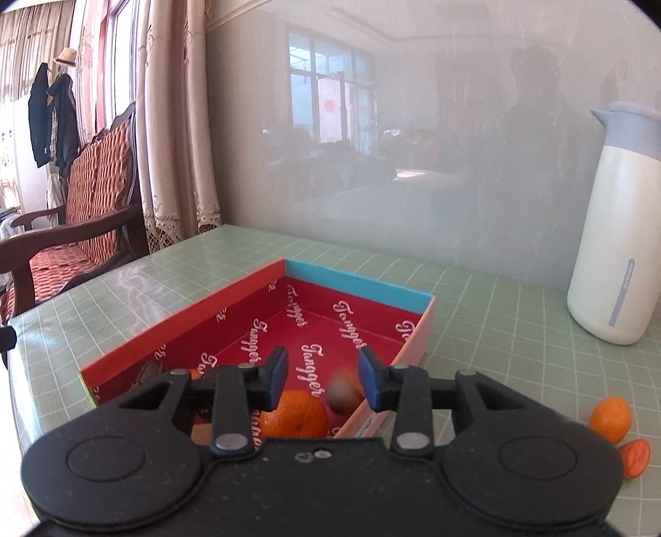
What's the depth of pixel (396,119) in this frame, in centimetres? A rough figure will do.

It's roughly 42 cm from the lens.

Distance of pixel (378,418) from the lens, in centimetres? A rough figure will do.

Roughly 18 cm.

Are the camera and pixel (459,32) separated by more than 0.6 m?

No.

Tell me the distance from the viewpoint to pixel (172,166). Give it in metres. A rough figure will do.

I'd estimate 0.63 m.

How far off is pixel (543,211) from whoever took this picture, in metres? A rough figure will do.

Its depth is about 0.34 m.

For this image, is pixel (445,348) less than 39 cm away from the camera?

Yes.

